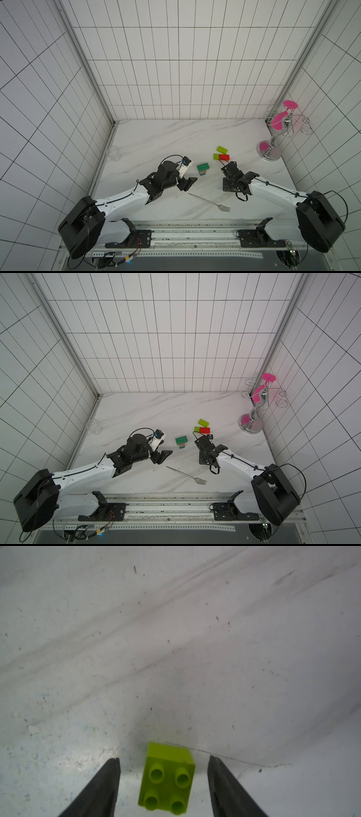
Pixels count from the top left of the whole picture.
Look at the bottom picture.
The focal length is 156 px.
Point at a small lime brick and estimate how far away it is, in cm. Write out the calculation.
Position in the image: (167, 777)
Endpoints: (143, 774), (192, 783)
Size in the image = sqrt((192 - 143)^2 + (783 - 774)^2) = 50 px
Physical size: about 3.1 cm
Depth = focal length * physical size / size in the image = 156 * 3.1 / 50 = 9.7 cm
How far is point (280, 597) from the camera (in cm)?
11.4
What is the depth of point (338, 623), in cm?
11.6
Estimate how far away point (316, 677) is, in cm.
11.7
